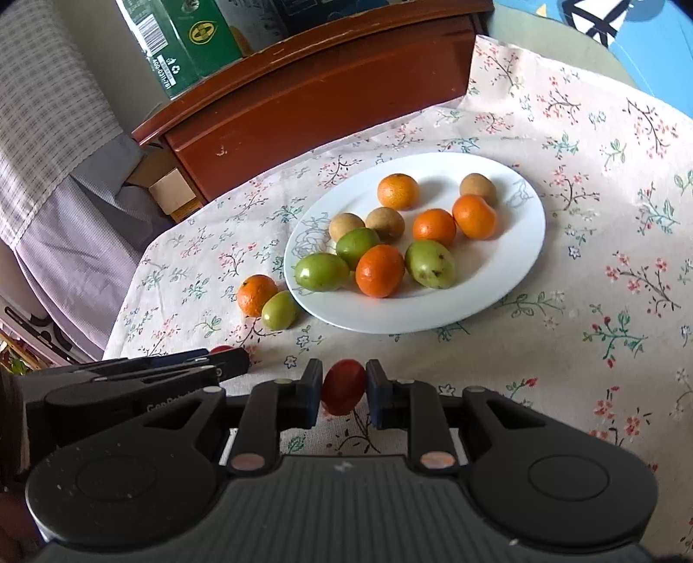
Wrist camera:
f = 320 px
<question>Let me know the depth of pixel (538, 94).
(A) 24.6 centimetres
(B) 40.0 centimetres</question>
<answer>(A)</answer>
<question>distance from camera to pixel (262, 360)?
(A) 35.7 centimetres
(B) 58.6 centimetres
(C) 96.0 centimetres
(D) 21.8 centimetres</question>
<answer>(D)</answer>
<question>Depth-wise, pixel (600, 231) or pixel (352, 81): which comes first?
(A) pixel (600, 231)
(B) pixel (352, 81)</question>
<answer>(A)</answer>
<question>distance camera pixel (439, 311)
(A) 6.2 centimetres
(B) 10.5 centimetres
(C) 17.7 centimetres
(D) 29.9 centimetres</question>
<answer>(C)</answer>
